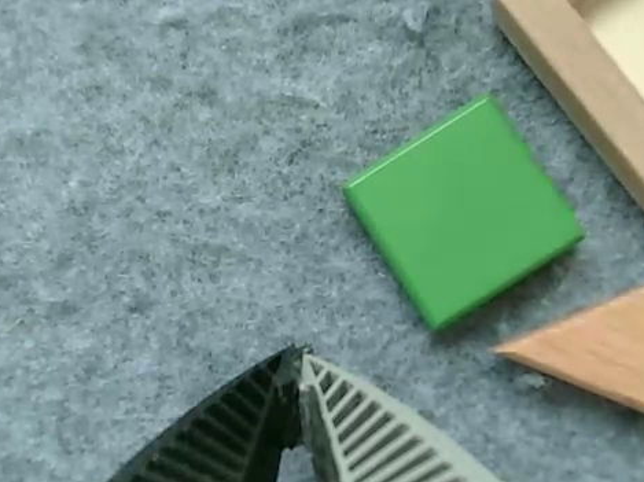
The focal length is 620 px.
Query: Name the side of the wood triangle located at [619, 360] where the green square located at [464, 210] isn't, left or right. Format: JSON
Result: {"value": "right"}
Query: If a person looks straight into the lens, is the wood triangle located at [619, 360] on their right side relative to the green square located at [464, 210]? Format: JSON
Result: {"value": "no"}
